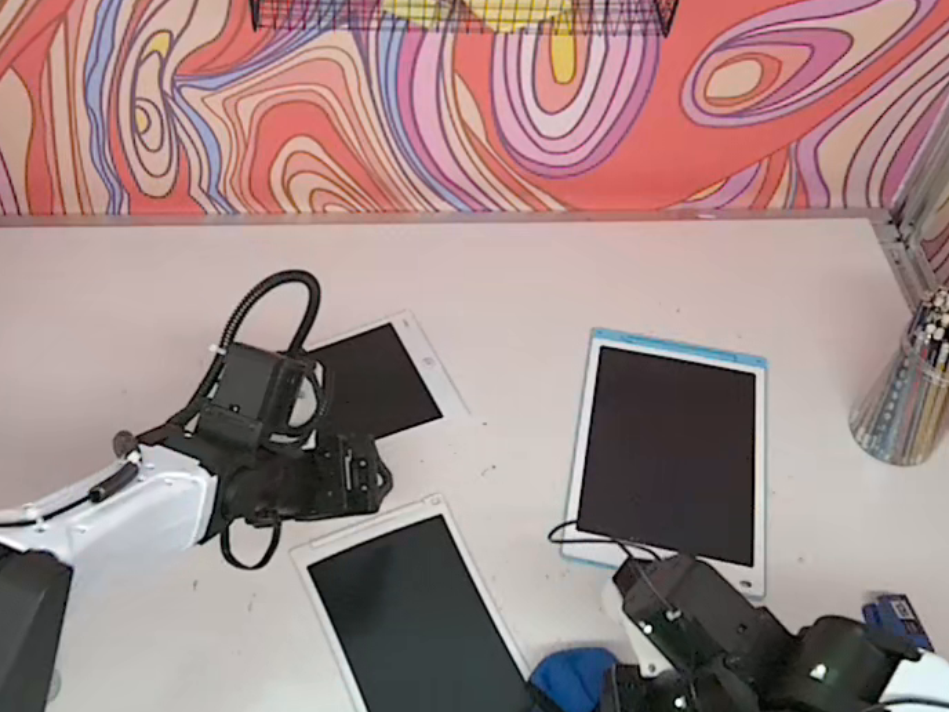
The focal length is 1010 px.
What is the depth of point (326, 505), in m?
0.831
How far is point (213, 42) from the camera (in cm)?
108.9
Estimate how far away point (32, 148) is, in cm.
118.8
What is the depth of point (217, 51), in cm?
109.3
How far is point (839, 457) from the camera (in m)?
1.023
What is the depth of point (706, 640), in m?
0.637
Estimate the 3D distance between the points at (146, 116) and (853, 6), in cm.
77.4
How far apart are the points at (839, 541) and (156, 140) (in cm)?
84.6
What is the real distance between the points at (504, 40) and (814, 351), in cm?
48.1
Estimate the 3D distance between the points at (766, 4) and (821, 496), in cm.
50.8
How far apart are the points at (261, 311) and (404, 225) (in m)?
0.522
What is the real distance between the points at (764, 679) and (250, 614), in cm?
46.0
